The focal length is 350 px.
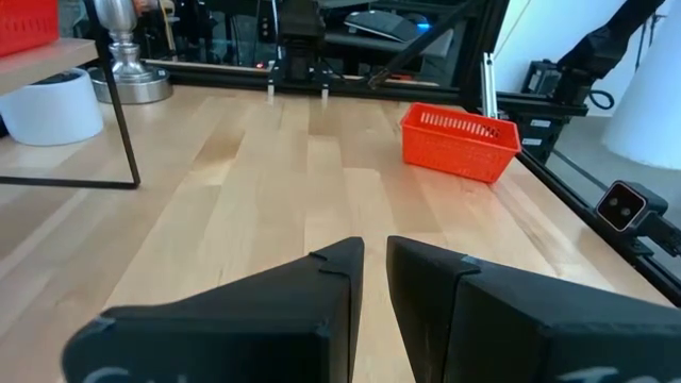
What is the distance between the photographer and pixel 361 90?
0.743 m

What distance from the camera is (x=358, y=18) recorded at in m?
1.045

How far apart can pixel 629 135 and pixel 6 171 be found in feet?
14.666

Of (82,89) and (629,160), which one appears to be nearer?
(82,89)

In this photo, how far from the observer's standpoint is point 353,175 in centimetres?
45.0

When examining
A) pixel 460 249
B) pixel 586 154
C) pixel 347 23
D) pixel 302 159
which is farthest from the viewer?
pixel 586 154

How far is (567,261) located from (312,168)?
0.306 metres

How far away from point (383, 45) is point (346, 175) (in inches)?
24.74

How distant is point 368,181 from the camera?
1.435 feet

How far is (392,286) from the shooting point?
0.095 metres

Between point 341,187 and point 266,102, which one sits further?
point 266,102

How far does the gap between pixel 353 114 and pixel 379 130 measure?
0.084 meters

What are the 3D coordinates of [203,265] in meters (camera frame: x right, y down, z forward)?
(-0.117, 0.059, 0.286)

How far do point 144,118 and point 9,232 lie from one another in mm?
285

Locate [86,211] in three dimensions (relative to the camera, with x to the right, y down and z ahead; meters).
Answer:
(-0.248, 0.016, 0.329)

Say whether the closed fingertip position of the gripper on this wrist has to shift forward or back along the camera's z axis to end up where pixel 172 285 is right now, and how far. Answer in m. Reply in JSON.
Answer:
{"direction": "forward", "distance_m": 0.156}

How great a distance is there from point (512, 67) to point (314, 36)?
3500 mm

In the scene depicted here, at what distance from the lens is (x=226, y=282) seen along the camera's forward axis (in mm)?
274

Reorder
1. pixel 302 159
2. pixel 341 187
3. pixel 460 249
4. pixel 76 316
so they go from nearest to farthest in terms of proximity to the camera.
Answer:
pixel 76 316 < pixel 460 249 < pixel 341 187 < pixel 302 159

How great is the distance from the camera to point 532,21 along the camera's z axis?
10.684ft

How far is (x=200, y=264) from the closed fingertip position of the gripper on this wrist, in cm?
22.3

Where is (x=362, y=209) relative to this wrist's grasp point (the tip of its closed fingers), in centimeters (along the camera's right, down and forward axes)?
(1.1, -0.3, 27.4)

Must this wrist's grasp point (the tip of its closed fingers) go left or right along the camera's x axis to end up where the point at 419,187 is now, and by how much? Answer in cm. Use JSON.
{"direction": "right", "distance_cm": 8.7}

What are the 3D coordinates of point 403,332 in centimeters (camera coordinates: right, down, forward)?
(1.5, 3.5, 8.7)

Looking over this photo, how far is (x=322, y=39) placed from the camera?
0.659 m

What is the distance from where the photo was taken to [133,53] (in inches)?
22.11
